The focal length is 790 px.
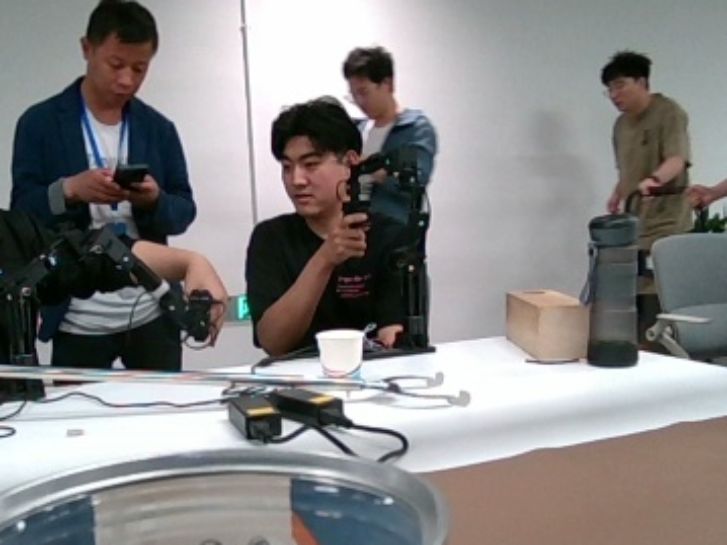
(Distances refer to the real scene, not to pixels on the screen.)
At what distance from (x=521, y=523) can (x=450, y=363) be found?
2.308 ft

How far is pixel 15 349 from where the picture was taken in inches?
51.42

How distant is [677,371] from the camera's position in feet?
3.969

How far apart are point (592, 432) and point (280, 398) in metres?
0.377

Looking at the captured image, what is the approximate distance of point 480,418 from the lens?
0.969 metres

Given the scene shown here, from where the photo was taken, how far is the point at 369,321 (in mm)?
1769

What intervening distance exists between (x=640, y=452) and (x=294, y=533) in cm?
72.3

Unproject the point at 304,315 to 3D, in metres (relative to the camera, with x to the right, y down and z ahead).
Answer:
(-0.128, 0.094, 1.685)

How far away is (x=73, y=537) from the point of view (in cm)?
14.0

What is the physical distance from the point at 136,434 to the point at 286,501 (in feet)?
2.741

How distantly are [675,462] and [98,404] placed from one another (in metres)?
0.752

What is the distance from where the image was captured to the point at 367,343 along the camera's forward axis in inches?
57.71

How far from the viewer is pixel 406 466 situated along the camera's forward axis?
2.592 feet

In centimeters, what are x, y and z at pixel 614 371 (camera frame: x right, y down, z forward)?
(38.4, 15.5, 122.3)

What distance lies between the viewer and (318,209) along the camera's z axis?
1727 millimetres

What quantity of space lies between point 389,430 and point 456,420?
4.41 inches

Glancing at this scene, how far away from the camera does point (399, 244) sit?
174.4 cm

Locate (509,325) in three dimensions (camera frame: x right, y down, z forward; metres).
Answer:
(0.280, 0.105, 1.541)
